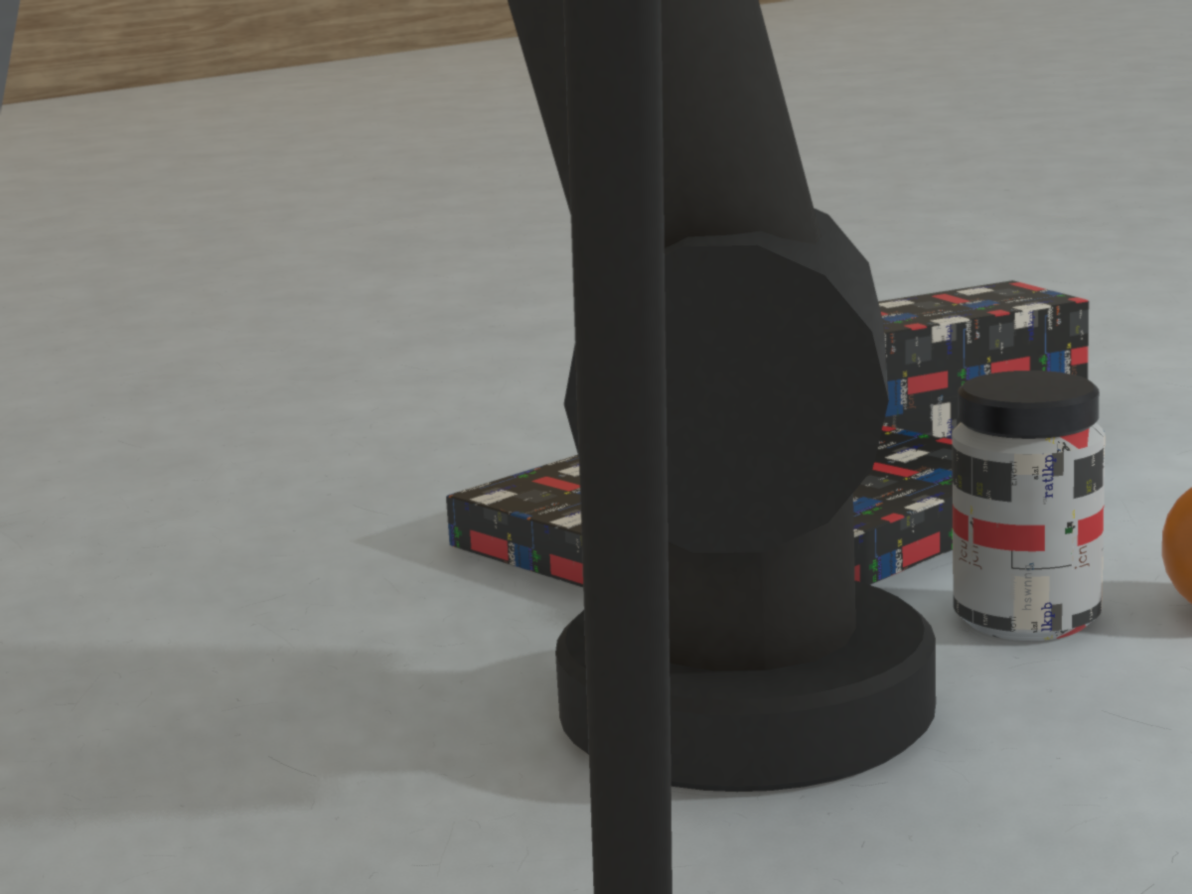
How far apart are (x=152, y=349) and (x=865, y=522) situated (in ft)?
2.326

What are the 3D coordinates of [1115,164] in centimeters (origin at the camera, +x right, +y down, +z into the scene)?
(52.1, -28.4, 204.8)

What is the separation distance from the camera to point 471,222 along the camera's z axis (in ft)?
6.297

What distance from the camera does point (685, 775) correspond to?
71.8 centimetres

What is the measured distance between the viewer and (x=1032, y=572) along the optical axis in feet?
2.710

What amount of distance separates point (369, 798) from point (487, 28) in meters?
3.353

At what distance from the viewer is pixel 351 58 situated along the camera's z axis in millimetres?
3722

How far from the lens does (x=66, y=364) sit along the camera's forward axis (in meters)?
1.431

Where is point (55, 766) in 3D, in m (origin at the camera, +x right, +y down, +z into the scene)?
(-0.205, 0.121, 0.771)

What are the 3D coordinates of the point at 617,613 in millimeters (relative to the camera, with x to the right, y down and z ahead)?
(3, 23, 278)

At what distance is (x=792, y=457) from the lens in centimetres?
69.2

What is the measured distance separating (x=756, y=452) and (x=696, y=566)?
57mm

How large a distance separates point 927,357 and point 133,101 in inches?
91.96

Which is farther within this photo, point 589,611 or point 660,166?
point 589,611

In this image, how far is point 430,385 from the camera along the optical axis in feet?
4.309

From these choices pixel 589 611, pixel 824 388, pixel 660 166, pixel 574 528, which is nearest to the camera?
pixel 660 166

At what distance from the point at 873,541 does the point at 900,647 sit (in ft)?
0.540

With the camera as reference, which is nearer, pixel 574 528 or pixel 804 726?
pixel 804 726

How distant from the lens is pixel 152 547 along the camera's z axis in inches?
40.20

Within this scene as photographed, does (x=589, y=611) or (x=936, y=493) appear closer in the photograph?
(x=589, y=611)

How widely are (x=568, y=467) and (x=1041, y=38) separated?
8.468ft

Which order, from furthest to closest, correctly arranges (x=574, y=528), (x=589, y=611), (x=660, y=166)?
(x=574, y=528)
(x=589, y=611)
(x=660, y=166)

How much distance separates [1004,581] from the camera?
32.70 inches
